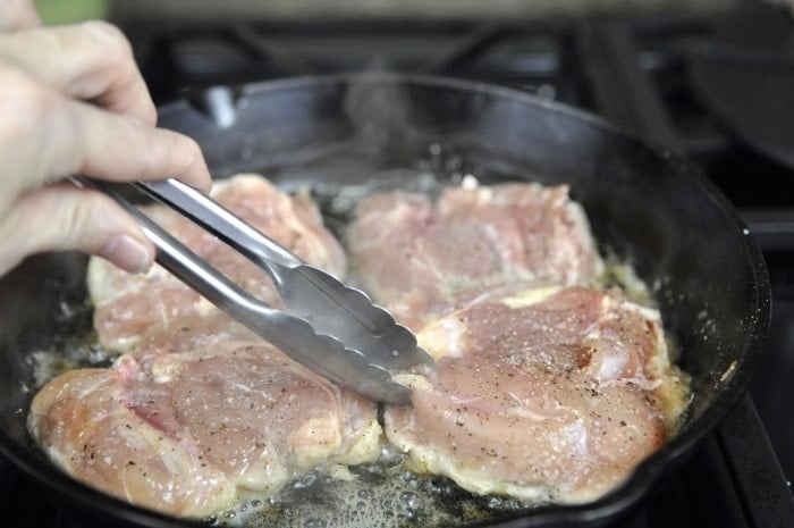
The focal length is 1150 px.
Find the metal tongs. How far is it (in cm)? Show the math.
Location: (304, 290)
Edges: (76, 177), (410, 392)
Span in the image = sqrt((410 - 76)^2 + (392 - 177)^2) = 397 px
True span ≈ 14.4 cm
Distance = focal length * true span / span in the image = 1150 * 14.4 / 397 = 41.7 cm
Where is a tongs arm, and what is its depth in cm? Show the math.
Location: (263, 315)
Edges: (73, 178), (408, 403)
Span in the image = sqrt((408 - 73)^2 + (403 - 178)^2) = 404 px
True span ≈ 14.6 cm
Distance = focal length * true span / span in the image = 1150 * 14.6 / 404 = 41.6 cm
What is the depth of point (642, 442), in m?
0.417
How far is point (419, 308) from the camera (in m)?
0.479
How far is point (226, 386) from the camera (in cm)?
43.6
